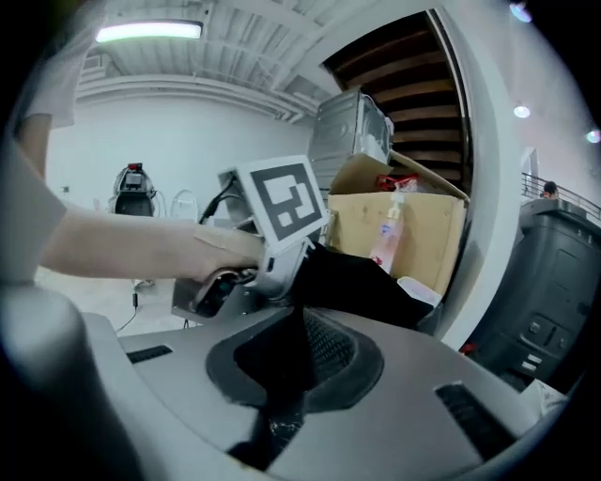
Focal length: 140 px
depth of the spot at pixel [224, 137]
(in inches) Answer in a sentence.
Relative to the camera, the spot at pixel [224, 137] sits at a depth of 71.0 in.
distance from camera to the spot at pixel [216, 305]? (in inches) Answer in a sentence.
The spot at pixel [216, 305] has a depth from the camera of 3.9 in.
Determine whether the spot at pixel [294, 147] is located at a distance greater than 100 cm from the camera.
yes
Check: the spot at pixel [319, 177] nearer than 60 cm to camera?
no
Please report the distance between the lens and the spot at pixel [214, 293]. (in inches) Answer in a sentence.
The camera is separated from the spot at pixel [214, 293] by 4.0 in.
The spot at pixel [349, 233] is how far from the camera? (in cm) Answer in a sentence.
The spot at pixel [349, 233] has a depth from the camera of 56.6 cm.
